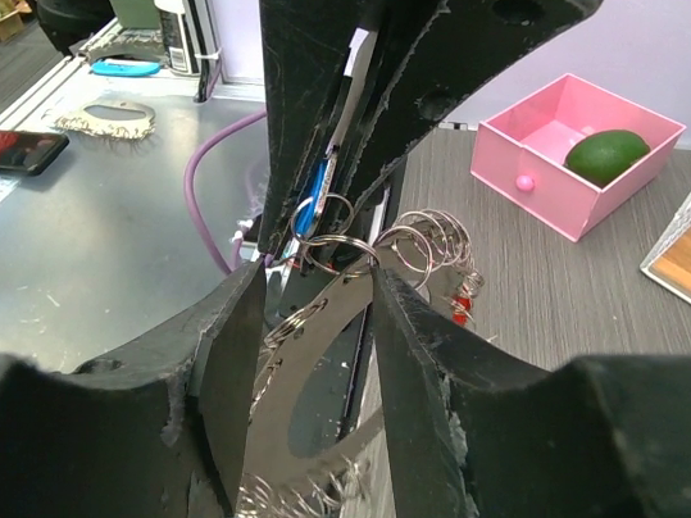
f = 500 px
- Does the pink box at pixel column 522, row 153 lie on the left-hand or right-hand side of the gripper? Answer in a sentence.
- Relative to my fingers, the pink box at pixel column 522, row 153 is on my right.
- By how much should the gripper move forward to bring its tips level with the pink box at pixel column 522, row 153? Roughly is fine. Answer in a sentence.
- Depth-wise, along the approach, the pink box at pixel column 522, row 153 lies in front of the fingers by 31 centimeters.
